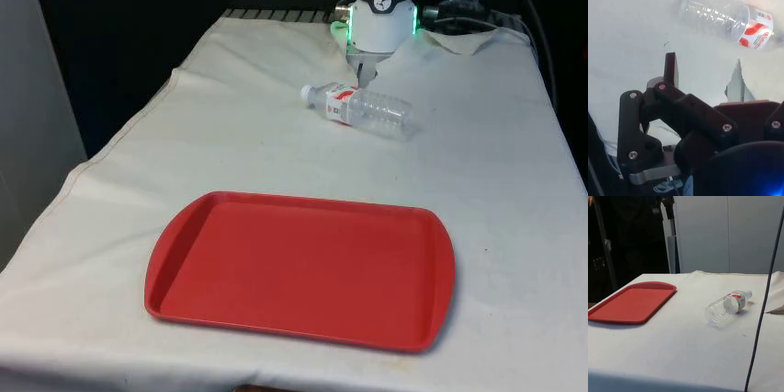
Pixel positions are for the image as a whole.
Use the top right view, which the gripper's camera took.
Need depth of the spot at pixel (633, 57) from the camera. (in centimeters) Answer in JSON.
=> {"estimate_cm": 68.7}
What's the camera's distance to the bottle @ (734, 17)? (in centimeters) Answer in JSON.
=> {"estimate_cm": 55.7}
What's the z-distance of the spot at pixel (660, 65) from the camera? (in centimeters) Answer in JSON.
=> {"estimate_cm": 70.2}
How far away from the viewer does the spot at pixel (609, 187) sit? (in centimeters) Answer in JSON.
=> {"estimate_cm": 114.7}
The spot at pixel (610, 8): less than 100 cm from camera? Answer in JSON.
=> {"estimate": true}
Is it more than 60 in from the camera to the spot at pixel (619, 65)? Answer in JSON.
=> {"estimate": false}
